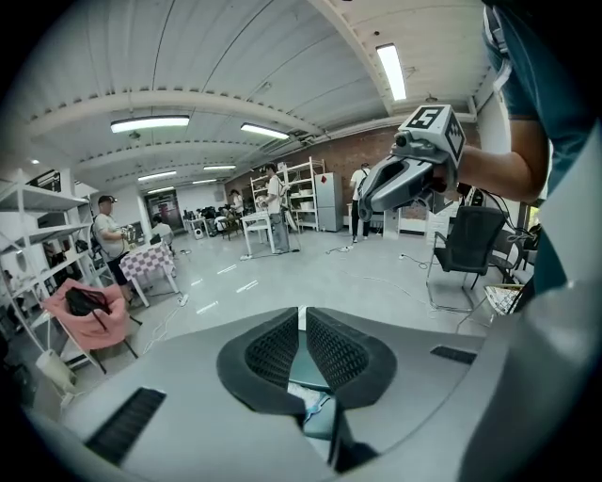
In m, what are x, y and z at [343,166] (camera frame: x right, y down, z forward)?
(1.256, -2.106, 3.748)

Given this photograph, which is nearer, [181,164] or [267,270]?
[267,270]

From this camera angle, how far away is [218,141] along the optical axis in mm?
3321

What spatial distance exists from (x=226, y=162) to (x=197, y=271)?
465.1 cm

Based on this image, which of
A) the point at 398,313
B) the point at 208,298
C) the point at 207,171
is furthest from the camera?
the point at 207,171

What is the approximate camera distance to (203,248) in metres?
3.898

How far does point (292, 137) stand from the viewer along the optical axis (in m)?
3.740

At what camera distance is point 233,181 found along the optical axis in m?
6.175

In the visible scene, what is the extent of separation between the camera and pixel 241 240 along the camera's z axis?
13.900 ft

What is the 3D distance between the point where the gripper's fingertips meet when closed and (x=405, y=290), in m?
1.863

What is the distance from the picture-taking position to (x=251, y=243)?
382.4 cm

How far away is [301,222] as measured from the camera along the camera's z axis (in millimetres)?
4656

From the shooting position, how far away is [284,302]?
154.1 cm

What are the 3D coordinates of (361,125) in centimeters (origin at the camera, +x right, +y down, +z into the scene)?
(146.6, -271.1, 270.8)

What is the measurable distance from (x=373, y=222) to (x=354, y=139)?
234.9cm

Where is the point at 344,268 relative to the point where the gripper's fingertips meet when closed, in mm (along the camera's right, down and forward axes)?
(665, 399, 1961)

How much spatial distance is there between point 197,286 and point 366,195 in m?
2.627

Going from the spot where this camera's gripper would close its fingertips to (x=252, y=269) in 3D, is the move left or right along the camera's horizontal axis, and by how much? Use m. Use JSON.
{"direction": "left", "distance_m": 0.835}

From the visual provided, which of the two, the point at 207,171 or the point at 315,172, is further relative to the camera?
the point at 207,171

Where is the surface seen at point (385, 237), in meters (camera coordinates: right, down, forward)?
(2.009, -0.030, 3.072)

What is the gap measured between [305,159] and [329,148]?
95.8 centimetres

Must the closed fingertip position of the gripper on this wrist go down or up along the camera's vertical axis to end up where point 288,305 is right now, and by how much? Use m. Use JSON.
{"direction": "down", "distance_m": 0.689}

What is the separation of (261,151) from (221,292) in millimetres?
4675

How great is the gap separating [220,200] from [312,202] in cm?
473.9

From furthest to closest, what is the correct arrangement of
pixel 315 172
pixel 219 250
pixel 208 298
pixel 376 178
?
pixel 315 172, pixel 219 250, pixel 208 298, pixel 376 178

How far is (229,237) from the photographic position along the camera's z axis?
439.9 centimetres

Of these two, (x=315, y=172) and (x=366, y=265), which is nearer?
(x=366, y=265)
